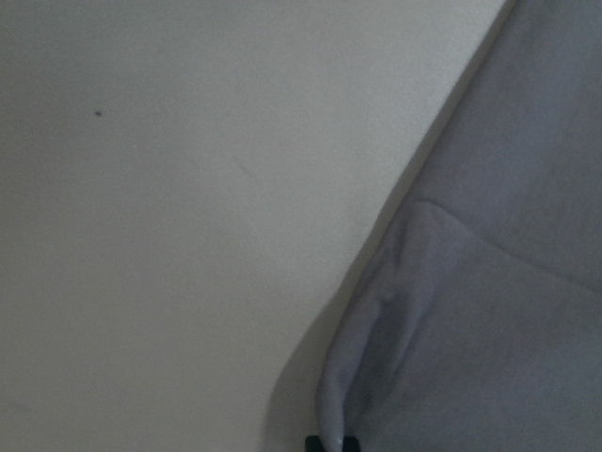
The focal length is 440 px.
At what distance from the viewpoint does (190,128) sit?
161 mm

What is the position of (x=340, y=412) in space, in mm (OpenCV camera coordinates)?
(14, 66, 156)

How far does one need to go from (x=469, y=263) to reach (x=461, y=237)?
11 millimetres

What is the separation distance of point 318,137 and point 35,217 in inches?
4.10

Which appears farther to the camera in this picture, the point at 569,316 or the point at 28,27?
the point at 569,316

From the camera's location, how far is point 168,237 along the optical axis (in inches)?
6.17

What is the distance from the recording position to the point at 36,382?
146 millimetres

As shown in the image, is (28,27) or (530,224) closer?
(28,27)

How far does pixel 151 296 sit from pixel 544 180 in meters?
0.161

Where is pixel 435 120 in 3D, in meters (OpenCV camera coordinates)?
(0.054, -0.044, 0.176)

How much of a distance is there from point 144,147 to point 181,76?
0.097 feet

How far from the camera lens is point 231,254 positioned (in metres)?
0.160

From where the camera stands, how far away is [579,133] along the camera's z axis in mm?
185

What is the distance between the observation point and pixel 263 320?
6.29 inches

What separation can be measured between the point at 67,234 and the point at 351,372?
112 mm

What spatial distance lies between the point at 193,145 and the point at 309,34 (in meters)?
0.063

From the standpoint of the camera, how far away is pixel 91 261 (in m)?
0.152

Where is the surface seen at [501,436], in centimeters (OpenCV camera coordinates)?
(7.6, 7.9, 16.5)

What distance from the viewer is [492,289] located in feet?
0.571

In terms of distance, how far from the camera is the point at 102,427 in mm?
148
